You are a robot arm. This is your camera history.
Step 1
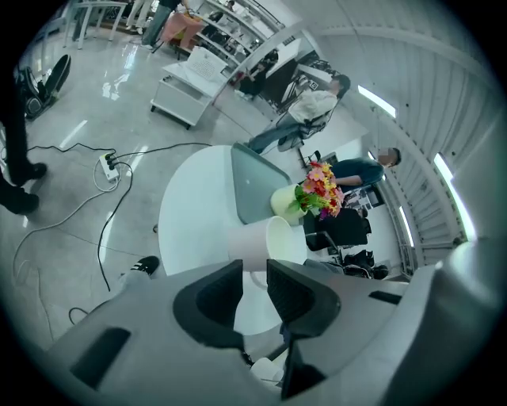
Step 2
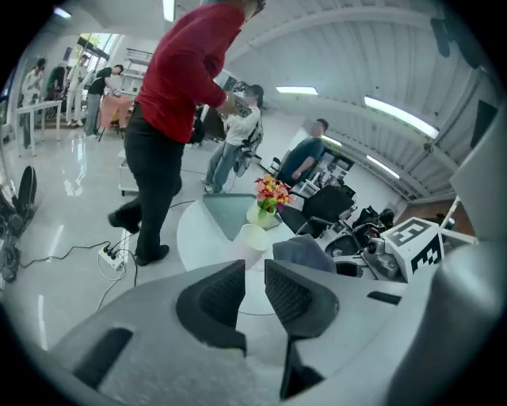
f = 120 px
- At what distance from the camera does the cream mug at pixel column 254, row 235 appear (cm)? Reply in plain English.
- Looks like 29.6 cm.
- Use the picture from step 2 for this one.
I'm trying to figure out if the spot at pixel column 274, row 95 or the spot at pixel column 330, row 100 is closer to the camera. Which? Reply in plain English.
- That would be the spot at pixel column 330, row 100.
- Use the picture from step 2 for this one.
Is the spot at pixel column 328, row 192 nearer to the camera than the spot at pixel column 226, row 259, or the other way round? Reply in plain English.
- The spot at pixel column 226, row 259 is the nearer one.
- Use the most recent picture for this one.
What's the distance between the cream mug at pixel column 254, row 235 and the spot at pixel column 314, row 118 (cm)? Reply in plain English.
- It's about 470.6 cm.
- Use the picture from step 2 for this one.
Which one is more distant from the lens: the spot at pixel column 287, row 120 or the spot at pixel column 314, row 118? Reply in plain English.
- That's the spot at pixel column 287, row 120.
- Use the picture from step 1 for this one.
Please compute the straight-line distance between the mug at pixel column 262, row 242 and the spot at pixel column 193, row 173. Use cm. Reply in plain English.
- About 16.7 cm apart.
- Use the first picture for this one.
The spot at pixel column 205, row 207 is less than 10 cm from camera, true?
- no
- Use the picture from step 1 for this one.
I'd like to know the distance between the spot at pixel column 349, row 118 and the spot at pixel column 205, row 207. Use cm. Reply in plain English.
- It's about 526.6 cm.
